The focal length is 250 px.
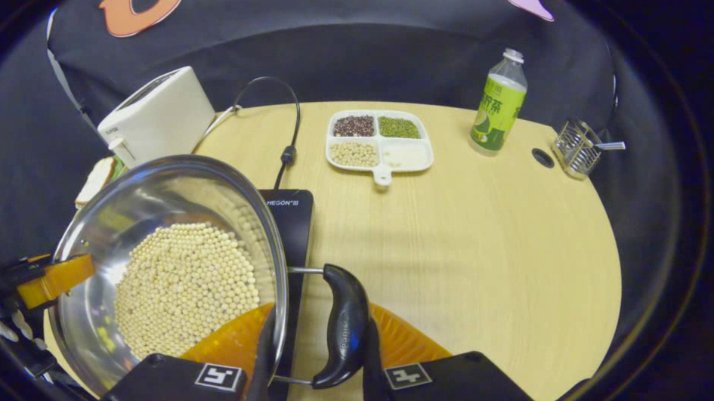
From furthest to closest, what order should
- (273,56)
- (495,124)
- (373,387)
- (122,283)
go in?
(273,56) > (495,124) > (122,283) > (373,387)

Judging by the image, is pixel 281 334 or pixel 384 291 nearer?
pixel 281 334

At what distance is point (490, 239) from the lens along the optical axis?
275mm

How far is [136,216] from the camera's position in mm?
178

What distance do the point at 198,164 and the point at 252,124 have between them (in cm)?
29.8

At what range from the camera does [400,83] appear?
522mm

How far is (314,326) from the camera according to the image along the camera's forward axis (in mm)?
204

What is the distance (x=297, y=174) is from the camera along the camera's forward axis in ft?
1.111

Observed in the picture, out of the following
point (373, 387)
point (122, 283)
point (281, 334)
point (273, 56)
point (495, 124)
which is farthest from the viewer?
point (273, 56)

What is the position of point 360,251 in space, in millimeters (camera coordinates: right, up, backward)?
(4, -65, -265)

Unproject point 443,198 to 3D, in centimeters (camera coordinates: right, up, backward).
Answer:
(11.9, 0.5, -31.6)

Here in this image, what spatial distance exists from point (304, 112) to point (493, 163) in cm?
36.7

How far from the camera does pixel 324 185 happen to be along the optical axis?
12.83 inches

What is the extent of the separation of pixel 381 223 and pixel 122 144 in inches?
15.41

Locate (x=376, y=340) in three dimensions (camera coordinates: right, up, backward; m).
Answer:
(0.012, -0.072, -0.093)

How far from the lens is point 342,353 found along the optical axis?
0.300ft

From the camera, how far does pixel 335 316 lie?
0.354 ft

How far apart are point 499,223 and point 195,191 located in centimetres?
36.2

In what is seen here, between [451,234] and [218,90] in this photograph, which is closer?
[451,234]

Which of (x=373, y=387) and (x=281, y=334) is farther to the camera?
(x=281, y=334)

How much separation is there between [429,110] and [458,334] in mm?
448

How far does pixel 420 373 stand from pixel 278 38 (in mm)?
607

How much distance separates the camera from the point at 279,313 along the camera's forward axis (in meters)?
0.106
